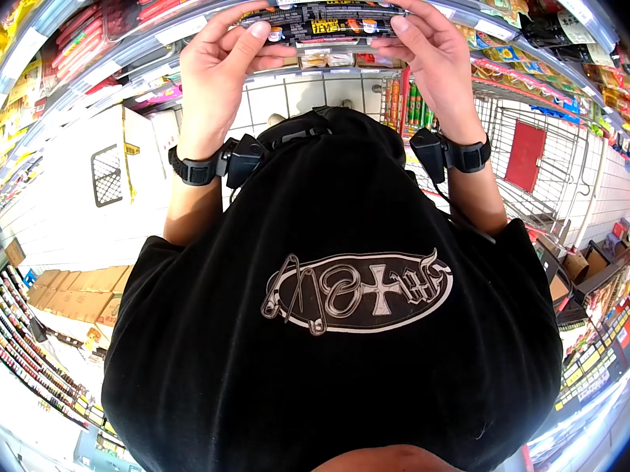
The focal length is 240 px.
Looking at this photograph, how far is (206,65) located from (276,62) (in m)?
0.06

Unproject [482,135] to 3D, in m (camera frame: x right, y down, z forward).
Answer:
(0.182, -0.108, 0.201)

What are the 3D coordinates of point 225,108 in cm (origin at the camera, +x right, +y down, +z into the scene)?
(-7.6, -10.9, 17.8)

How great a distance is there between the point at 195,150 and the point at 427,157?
24.5 cm

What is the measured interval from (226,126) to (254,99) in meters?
1.16

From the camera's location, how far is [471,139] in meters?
0.21

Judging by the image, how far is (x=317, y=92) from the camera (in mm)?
1136

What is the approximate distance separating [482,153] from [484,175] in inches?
1.24

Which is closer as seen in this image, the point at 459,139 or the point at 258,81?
the point at 459,139

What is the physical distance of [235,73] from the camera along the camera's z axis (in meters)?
0.16

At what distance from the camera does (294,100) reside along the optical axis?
1155mm

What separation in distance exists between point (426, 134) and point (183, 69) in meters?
0.26

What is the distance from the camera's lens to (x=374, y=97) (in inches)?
44.64

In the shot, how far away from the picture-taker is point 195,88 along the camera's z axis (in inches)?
6.30

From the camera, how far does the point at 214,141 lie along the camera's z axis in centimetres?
21.5

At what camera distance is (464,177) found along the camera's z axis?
0.24m

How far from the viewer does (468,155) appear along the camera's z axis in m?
0.22

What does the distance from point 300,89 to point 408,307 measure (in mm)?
1292

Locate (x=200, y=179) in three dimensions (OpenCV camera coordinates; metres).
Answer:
(-0.118, -0.059, 0.228)
